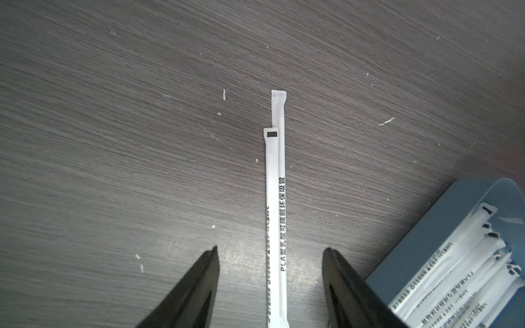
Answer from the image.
Query: How far should the end effector advance along its axis to be level with the blue-grey storage box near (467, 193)? Use mm. A rough figure will do.
Result: 109 mm
Query: For the blue-grey storage box, what's the left/right correction for the gripper? Use mm. A rough figure will do.
Result: Right by 232 mm
